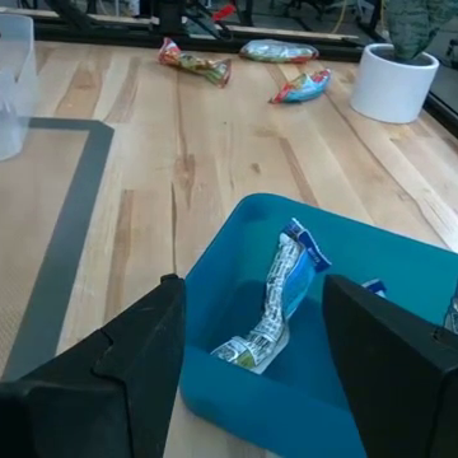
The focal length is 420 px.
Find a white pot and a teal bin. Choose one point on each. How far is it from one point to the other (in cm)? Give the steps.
White pot: at (392, 87), depth ~ 51.3 cm
Teal bin: at (281, 407), depth ~ 17.5 cm
Gap across the image ~ 31.2 cm
Depth gap = 51.3 - 17.5 = 33.8 cm
Distance = sqrt(gap across the image**2 + depth gap**2) = sqrt(31.2**2 + 33.8**2) = 46.0 cm
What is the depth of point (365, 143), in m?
0.486
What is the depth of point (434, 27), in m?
0.488
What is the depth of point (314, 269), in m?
0.256
